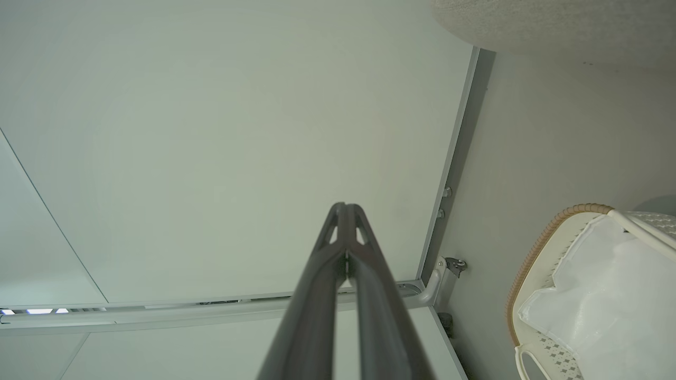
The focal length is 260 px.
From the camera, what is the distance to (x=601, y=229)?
36.3 centimetres

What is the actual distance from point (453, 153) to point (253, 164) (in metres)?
0.64

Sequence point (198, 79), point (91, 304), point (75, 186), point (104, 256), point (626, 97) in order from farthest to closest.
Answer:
point (91, 304), point (104, 256), point (75, 186), point (198, 79), point (626, 97)

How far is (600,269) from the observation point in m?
0.39

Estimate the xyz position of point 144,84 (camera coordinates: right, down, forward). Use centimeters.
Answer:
(-44.1, -28.2, 57.8)

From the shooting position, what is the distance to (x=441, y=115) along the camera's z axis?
72.9 cm

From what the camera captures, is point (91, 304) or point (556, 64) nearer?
point (556, 64)

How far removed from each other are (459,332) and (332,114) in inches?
34.58

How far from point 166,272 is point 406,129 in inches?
36.04

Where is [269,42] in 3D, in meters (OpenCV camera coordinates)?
(-0.158, -0.379, 0.590)

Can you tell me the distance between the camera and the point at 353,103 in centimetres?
68.8

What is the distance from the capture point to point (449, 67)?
662 millimetres

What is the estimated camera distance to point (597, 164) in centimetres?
44.7

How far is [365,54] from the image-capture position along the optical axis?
2.063ft

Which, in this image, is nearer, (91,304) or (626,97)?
(626,97)

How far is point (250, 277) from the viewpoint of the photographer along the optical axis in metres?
0.95

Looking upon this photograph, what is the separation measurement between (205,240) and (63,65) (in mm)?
546

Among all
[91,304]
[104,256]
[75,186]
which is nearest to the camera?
[75,186]

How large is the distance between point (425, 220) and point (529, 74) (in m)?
0.52

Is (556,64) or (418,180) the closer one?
(556,64)

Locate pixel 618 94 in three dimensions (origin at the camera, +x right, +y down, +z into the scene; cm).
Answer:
(46.3, -18.8, 40.3)

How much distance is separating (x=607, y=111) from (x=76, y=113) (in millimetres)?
1096

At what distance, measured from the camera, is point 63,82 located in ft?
1.79
